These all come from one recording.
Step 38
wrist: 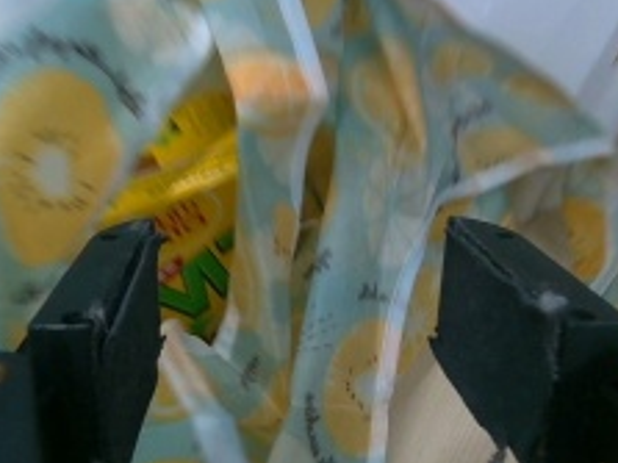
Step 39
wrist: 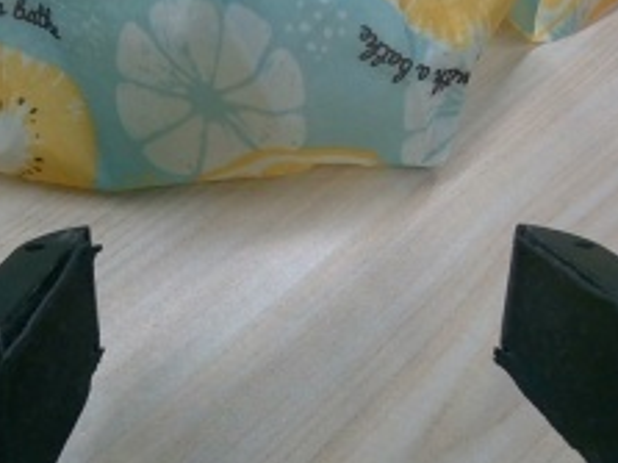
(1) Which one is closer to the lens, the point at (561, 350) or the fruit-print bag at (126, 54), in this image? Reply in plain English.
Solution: The point at (561, 350) is nearer.
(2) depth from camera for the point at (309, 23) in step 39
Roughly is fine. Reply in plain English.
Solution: About 121 mm from the camera.
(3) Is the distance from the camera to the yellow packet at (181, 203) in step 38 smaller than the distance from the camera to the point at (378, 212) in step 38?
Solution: yes
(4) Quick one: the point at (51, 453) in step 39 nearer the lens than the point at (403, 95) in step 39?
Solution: yes
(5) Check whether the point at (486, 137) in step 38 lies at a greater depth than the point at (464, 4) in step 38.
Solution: no
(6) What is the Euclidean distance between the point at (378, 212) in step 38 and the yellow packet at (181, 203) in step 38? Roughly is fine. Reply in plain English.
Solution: roughly 72 mm
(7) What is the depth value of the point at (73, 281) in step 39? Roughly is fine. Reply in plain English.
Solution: Somewhere near 81 mm.
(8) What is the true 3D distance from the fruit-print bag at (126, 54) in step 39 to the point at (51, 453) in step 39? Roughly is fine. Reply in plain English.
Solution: approx 82 mm
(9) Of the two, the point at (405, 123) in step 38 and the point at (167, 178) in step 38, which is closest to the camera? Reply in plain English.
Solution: Looks like the point at (167, 178) in step 38.
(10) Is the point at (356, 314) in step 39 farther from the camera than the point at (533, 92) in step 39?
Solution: no
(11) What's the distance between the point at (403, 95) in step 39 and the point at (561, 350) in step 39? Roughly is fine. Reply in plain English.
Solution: That's roughly 68 mm.
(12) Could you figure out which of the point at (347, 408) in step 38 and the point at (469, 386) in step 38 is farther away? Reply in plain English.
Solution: It would be the point at (347, 408) in step 38.
